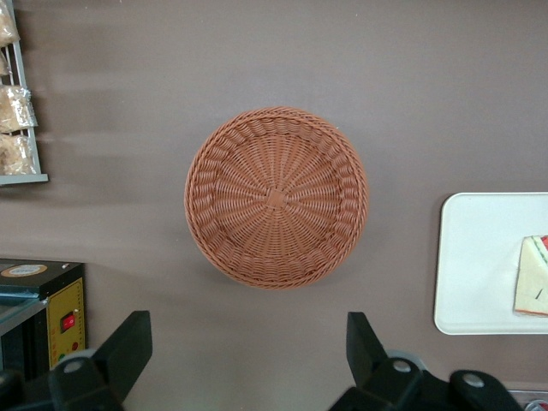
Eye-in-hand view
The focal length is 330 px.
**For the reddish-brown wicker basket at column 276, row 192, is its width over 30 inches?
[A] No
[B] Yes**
[A] No

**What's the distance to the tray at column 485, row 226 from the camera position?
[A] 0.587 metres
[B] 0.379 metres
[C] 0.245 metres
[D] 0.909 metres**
[A] 0.587 metres

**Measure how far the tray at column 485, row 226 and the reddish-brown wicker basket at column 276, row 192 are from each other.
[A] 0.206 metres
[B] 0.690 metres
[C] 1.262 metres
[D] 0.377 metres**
[D] 0.377 metres

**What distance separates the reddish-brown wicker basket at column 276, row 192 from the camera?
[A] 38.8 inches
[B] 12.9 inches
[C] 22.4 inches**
[C] 22.4 inches

